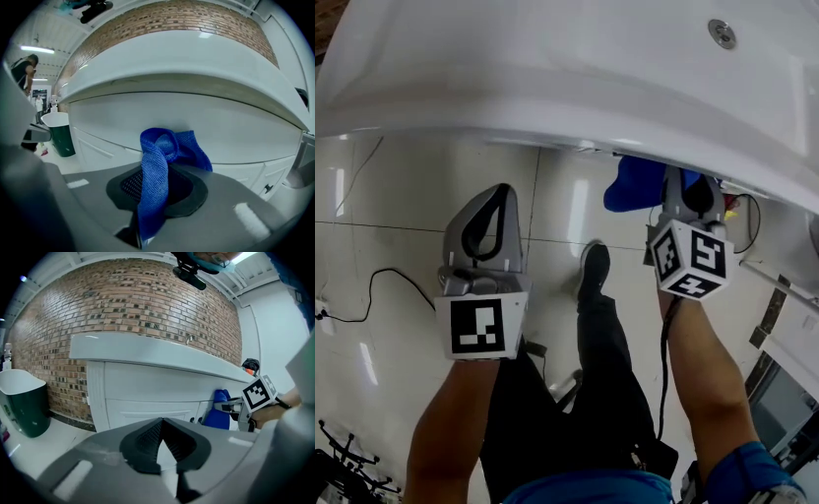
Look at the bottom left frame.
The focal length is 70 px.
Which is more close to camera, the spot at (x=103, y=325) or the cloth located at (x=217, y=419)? The cloth located at (x=217, y=419).
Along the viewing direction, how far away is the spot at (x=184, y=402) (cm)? Approximately 20.6 cm.
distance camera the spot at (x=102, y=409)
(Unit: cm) Approximately 16.1 cm.
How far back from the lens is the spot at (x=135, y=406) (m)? Approximately 0.179 m.
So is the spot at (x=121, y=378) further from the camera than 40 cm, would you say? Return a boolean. False
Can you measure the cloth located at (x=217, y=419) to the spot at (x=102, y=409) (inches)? Approximately 14.5 in.
